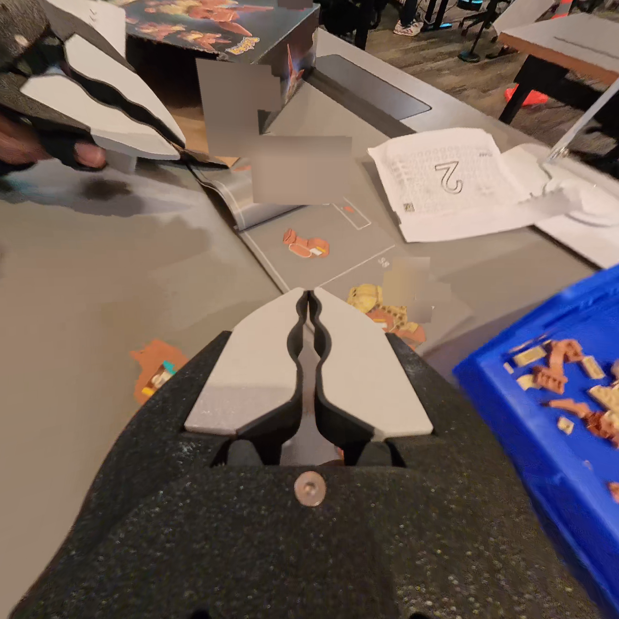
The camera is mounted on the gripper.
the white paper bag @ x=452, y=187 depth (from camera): 29.9 centimetres
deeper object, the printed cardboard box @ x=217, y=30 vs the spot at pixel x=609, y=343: the printed cardboard box @ x=217, y=30
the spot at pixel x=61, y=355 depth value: 18.6 centimetres
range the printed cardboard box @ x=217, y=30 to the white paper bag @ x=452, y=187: 34.9 centimetres
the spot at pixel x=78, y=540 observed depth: 4.6 centimetres
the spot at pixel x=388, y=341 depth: 9.2 centimetres
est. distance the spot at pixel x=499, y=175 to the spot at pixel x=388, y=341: 34.4 centimetres
